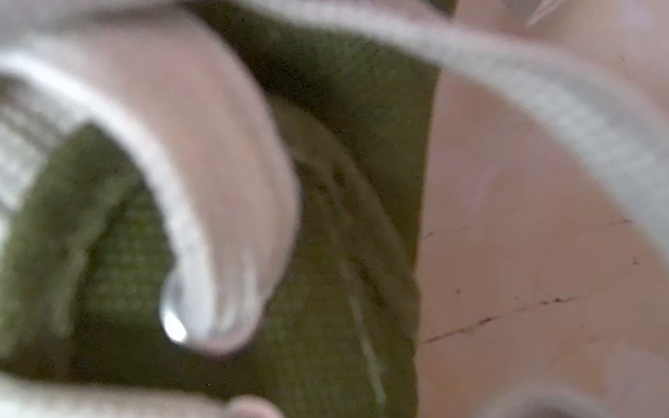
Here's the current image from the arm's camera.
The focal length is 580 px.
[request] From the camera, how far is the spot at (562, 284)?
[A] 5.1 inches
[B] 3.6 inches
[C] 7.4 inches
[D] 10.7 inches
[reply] A
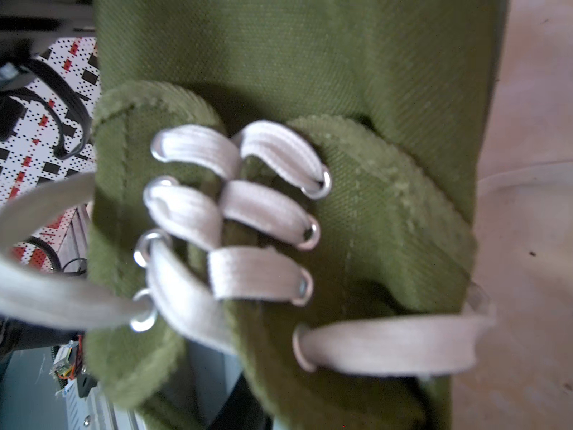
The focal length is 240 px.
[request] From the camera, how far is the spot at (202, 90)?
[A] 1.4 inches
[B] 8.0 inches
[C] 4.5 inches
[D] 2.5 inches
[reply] D
